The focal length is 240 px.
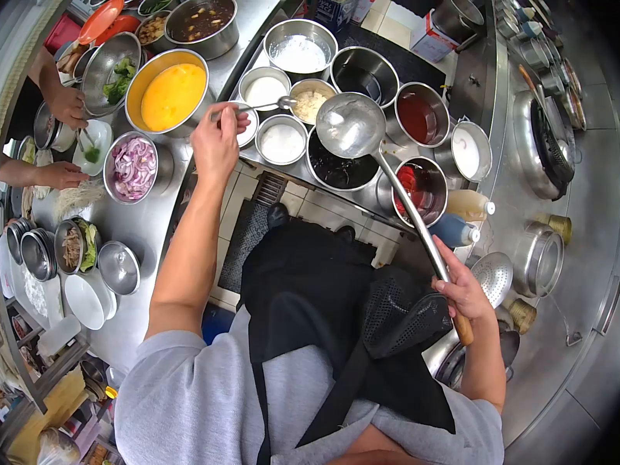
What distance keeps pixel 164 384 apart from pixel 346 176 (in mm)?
558

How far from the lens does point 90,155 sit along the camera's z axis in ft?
1.378

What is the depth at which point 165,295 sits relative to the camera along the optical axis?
28.7 centimetres

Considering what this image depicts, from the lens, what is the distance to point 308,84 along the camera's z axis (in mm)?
557

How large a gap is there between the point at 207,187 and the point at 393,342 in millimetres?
305

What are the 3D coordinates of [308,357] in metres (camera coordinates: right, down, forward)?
(0.001, 0.133, 0.230)

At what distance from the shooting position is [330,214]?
1404mm

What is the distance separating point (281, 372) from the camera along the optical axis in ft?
0.637

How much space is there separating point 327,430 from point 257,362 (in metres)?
0.096

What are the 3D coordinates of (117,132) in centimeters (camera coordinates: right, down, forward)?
(-48.9, -26.3, 42.2)

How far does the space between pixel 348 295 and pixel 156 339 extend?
26.3 centimetres

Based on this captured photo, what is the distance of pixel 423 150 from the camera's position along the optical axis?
64.3 cm

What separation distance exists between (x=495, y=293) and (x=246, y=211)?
1.355 metres

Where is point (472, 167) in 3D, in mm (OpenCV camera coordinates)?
(510, -202, 595)

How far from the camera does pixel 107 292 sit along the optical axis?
0.498 meters

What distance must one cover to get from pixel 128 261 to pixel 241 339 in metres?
0.519

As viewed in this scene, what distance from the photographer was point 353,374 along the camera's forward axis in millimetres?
190

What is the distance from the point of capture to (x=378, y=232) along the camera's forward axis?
4.727 feet
